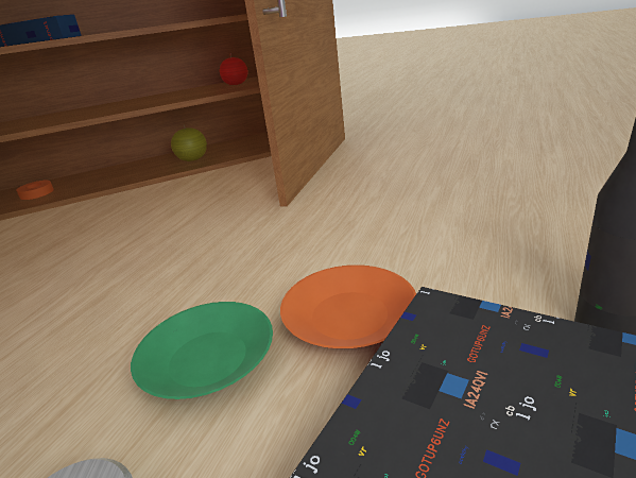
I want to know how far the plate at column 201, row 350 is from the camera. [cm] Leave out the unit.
47.0
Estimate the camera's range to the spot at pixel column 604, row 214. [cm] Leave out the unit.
37.0
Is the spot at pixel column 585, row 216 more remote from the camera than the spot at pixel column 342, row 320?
yes
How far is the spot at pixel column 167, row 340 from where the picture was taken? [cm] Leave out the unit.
47.8
